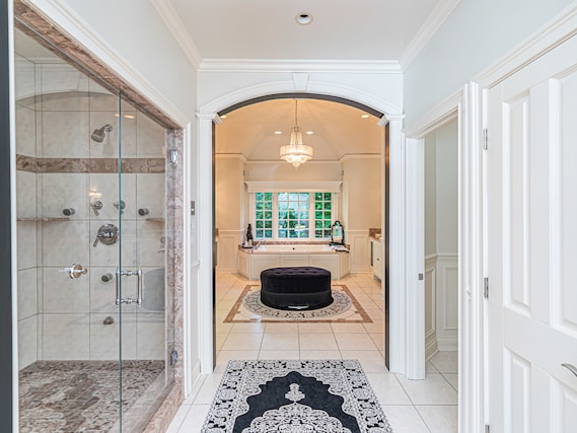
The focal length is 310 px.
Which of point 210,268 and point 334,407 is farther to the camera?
point 210,268

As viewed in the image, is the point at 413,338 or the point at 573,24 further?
the point at 413,338

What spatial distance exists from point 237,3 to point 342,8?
0.68 metres

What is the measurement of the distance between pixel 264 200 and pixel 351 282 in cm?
300

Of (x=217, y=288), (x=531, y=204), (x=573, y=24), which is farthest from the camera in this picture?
(x=217, y=288)

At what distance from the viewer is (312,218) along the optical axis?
783cm

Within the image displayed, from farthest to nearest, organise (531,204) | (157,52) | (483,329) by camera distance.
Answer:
(157,52), (483,329), (531,204)

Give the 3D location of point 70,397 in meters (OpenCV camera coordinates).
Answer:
(-1.53, 1.26, 2.21)

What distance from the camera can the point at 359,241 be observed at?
721 centimetres

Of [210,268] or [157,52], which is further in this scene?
[210,268]

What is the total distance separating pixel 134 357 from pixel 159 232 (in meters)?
0.95

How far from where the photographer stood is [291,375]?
2.76m

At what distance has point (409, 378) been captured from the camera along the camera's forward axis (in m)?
2.71

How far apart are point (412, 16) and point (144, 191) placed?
2.36 metres

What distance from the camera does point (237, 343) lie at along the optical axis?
11.6ft

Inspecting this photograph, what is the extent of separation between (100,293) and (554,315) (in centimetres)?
280

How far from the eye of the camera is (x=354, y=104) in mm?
2936

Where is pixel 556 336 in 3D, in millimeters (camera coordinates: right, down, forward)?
(1030, 460, 1177)

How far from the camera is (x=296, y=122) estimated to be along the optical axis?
626 centimetres

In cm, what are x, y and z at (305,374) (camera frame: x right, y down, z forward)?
(16, 141, 278)

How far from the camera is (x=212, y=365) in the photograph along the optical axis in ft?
9.41

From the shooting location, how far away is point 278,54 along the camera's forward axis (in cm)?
268

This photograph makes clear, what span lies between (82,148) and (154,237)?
0.88m
